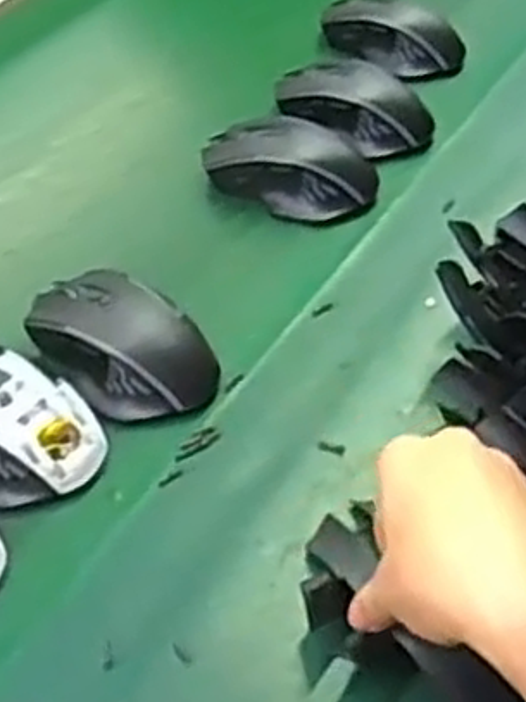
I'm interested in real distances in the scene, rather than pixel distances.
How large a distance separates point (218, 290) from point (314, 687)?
0.263 m

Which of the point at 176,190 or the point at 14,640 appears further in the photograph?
the point at 176,190

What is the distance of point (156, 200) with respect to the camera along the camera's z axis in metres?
0.728

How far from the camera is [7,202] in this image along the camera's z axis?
0.717 m

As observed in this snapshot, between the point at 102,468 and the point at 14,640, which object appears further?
the point at 102,468

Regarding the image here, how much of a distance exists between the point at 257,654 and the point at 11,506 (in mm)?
151

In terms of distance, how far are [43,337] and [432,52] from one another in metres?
0.376

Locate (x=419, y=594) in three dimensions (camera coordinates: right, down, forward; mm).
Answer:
(56, 85, 411)

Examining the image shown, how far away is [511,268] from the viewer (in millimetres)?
632

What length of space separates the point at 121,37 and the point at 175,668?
0.565 meters

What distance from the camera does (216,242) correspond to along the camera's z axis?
2.360 feet

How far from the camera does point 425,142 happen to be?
2.557 feet

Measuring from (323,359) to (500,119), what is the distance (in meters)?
0.261

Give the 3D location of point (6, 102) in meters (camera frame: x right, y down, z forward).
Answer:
(-0.186, -0.180, 0.814)

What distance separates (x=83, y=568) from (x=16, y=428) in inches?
3.14

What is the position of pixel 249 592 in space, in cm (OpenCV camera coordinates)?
(-0.6, 11.0, 53.9)

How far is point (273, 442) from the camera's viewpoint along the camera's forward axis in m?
0.598

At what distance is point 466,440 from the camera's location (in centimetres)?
45.9

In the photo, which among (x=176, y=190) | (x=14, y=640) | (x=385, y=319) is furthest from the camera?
(x=176, y=190)

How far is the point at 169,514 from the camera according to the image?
57.3 centimetres

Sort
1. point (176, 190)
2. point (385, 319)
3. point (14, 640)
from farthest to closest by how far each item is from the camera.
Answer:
point (176, 190), point (385, 319), point (14, 640)

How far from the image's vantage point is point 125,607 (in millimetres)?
541
